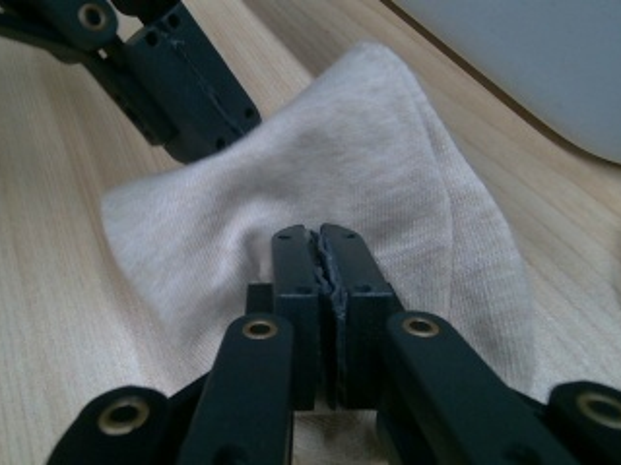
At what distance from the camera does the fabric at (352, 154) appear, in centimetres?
~9.0 cm
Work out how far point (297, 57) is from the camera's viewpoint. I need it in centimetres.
~16.3 cm
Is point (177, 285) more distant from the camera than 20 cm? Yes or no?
no
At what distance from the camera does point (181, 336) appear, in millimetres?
~93 mm
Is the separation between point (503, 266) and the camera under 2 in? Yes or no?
no
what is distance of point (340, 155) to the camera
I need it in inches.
~3.5 in
